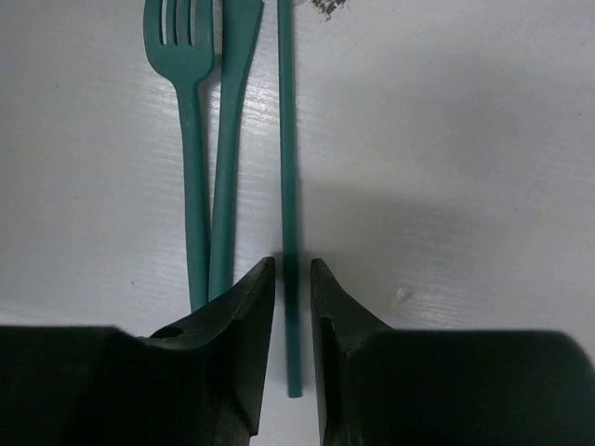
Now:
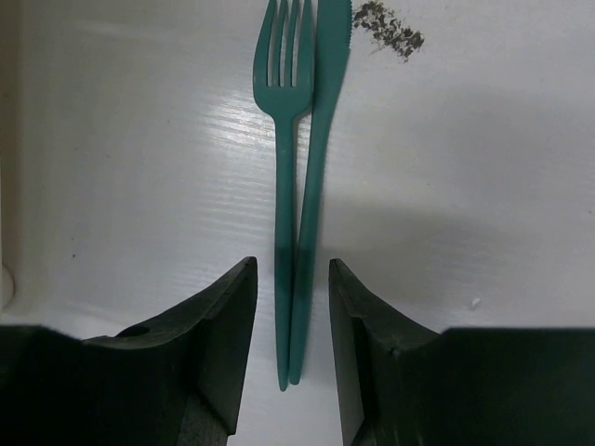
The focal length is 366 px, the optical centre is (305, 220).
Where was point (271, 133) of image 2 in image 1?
[176, 101]
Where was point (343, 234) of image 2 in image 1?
[263, 218]
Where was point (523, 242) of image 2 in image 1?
[458, 229]
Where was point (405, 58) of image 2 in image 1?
[328, 15]
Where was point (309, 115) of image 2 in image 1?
[218, 81]
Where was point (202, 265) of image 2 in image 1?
[108, 251]
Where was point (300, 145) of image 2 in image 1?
[212, 116]
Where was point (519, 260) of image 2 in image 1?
[452, 247]
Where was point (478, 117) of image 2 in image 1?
[410, 87]
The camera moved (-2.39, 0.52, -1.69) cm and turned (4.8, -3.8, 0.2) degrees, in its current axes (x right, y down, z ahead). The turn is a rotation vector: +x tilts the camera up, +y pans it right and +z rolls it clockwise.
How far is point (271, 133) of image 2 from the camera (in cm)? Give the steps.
Match in image 1: (176, 101)
Lens distortion: small
Corrected for the turn = (176, 101) rotated by (-4.8, 3.8, -0.2) degrees = (205, 137)
Parallax in x = 205 - 271 = -66 px
Pixels from centre = 205 - 305 = -100 px
Depth = (focal length × move right - pixels from centre × move ahead) / parallax = (366 × (-2.39) - (-100) × (-1.69)) / (-66) = (-874.74 - 169) / (-66) = -1043.74 / (-66) = 15.8 cm
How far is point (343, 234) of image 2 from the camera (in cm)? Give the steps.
Match in image 1: (263, 218)
Lens distortion: small
Corrected for the turn = (263, 218) rotated by (-4.8, 3.8, -0.2) degrees = (287, 249)
Parallax in x = 287 - 343 = -56 px
Pixels from centre = 287 - 305 = -18 px
Depth = (focal length × move right - pixels from centre × move ahead) / parallax = (366 × (-2.39) - (-18) × (-1.69)) / (-56) = (-874.74 - 30.42) / (-56) = -905.16 / (-56) = 16.2 cm
